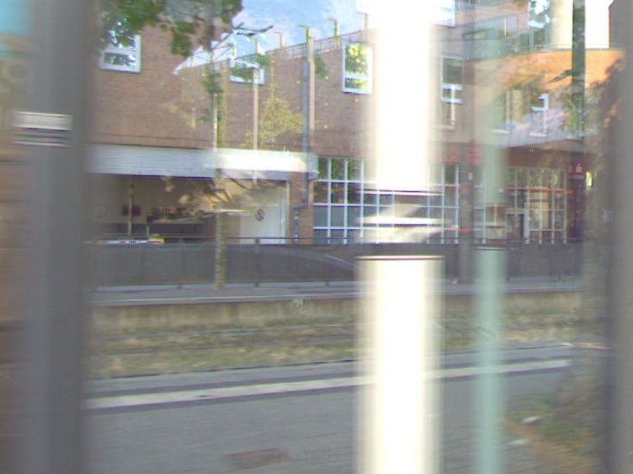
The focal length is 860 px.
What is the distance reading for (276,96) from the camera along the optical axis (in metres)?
29.3

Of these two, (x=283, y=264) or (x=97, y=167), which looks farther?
(x=283, y=264)

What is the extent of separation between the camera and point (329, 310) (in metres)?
14.1

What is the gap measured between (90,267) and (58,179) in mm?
176

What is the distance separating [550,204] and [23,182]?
110 ft

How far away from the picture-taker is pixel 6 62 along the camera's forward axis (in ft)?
5.51

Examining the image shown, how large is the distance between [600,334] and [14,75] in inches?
150

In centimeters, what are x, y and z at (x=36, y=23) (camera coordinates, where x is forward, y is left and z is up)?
(174, 51, 39)

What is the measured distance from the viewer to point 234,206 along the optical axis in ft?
103

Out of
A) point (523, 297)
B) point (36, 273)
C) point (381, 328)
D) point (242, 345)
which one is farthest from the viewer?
point (523, 297)

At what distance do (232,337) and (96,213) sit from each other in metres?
9.63

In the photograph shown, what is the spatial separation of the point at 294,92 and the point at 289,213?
3.92 metres

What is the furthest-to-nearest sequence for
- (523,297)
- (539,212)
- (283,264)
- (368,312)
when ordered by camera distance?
(539,212) → (283,264) → (523,297) → (368,312)

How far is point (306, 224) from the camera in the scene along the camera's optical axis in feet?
97.6

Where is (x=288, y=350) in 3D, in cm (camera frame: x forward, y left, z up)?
(1026, 27, -126)

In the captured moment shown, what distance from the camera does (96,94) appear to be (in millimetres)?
1809

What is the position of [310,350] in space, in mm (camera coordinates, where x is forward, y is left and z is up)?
(10158, 14, -1255)

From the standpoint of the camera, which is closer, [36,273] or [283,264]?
[36,273]

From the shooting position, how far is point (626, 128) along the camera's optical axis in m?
2.29

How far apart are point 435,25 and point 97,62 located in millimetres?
783

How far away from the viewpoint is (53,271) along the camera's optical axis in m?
1.75

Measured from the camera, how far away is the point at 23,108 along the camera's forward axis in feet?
5.55

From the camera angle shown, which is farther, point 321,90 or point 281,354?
point 321,90
